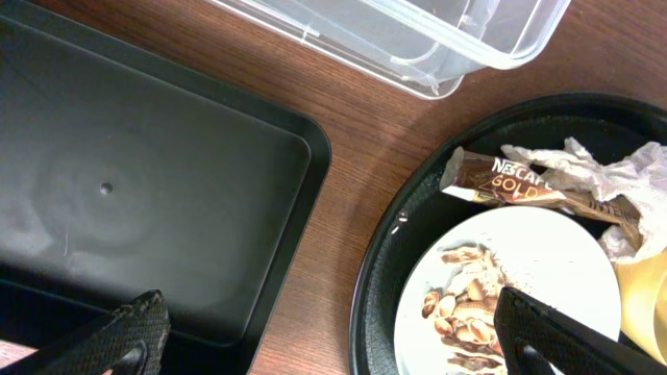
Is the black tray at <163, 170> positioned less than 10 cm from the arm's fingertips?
no

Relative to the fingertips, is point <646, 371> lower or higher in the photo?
lower

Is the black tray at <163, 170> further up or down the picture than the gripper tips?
up

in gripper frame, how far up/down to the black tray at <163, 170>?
2.1 cm down

